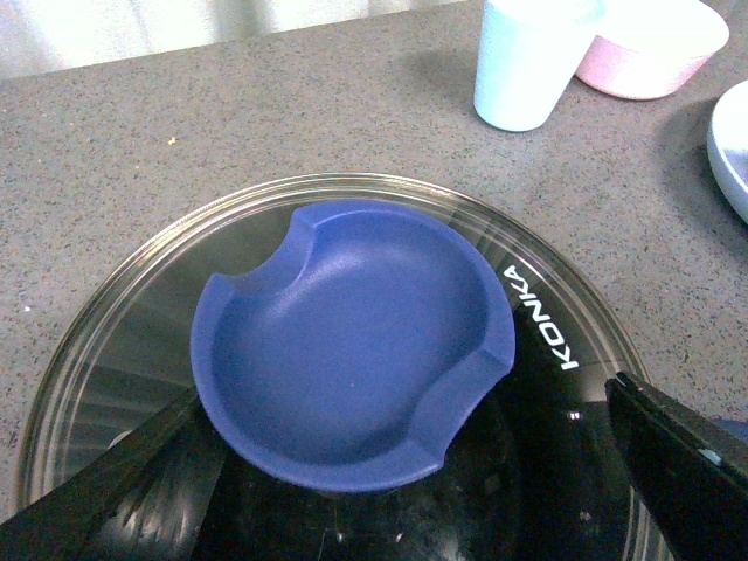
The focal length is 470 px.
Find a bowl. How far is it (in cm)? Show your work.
Position in the image: (344, 357)
Edges: (258, 466), (434, 219)
Size in pixels = √((434 − 258)² + (466 − 219)²) = 303 px
True size ≈ 5.9 cm
Distance = focal length × true size ÷ size in pixels = 470 × 5.9 ÷ 303 = 9.2 cm
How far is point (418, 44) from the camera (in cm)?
40.7
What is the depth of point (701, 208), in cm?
30.3
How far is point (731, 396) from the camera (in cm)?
22.6
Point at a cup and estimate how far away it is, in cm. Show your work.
Position in the image: (535, 41)
Edges: (478, 57), (577, 67)
Size in pixels = √((577 − 478)² + (67 − 57)²) = 100 px
True size ≈ 6.4 cm
Distance = focal length × true size ÷ size in pixels = 470 × 6.4 ÷ 100 = 30.1 cm
